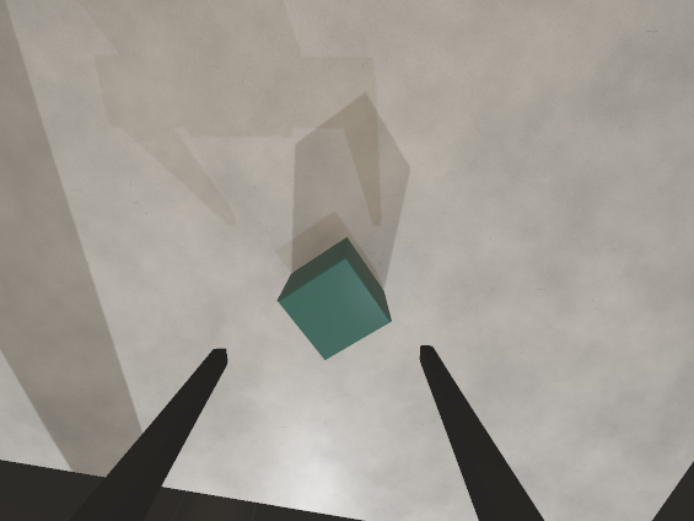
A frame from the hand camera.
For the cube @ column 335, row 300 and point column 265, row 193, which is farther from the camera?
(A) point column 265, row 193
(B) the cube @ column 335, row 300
A
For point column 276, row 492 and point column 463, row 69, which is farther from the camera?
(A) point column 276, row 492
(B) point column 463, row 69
A
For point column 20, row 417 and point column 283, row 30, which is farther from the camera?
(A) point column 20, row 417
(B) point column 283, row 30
A
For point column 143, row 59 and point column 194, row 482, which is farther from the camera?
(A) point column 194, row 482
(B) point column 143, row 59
A
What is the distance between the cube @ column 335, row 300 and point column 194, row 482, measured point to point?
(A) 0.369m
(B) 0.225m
B
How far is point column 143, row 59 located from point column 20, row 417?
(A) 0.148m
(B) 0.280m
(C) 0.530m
B
